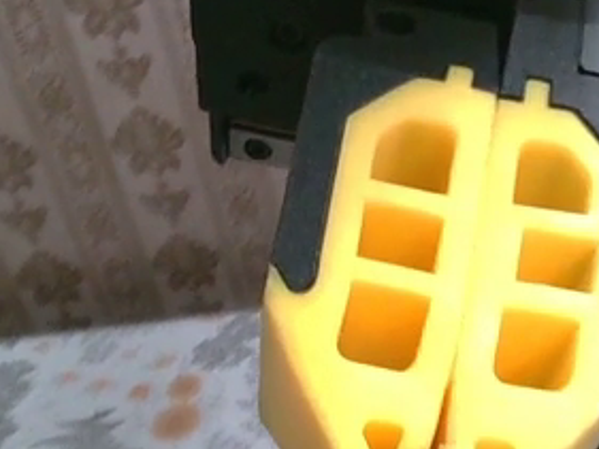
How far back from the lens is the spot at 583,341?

Around 10.2 centimetres.

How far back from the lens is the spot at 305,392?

Around 10.1 centimetres.

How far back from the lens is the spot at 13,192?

Around 82.2 centimetres.

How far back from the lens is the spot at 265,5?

Around 13.6 centimetres.

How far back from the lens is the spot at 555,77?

Around 11.6 centimetres.

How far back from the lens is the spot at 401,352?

Around 11.0 centimetres.

